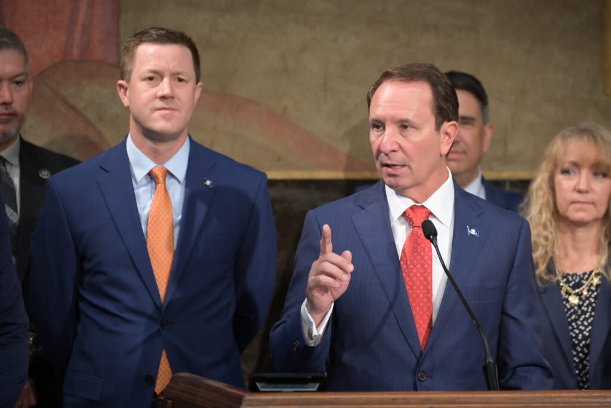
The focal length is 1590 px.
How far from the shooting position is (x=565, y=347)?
20.4ft

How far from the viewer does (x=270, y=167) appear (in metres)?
8.24

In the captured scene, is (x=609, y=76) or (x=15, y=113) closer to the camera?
(x=15, y=113)

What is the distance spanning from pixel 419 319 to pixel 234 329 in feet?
5.33

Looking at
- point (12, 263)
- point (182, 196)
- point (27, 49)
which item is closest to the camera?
point (12, 263)

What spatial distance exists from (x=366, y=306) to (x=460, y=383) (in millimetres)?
374

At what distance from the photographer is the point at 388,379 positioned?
4820mm

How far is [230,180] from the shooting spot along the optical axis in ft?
20.7

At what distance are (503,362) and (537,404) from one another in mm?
1310

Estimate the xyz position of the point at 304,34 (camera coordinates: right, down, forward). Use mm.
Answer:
(-5, -878, 8273)

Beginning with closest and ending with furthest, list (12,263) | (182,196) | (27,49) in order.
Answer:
(12,263), (182,196), (27,49)

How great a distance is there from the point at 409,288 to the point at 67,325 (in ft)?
4.93

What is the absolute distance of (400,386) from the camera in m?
4.82

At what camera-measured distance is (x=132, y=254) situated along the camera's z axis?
5.73 metres

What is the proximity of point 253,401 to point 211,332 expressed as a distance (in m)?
2.44

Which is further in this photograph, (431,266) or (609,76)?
(609,76)

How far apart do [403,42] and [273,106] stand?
0.78 m

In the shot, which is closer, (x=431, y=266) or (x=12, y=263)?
(x=12, y=263)

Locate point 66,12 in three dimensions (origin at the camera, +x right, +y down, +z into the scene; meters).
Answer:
(-1.20, -0.96, 8.00)

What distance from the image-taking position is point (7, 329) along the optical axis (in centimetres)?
397

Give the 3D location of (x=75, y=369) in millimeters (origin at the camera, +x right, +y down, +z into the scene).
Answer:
(-832, 598, 5754)

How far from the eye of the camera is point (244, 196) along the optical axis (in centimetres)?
629

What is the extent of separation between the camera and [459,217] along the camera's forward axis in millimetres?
5207
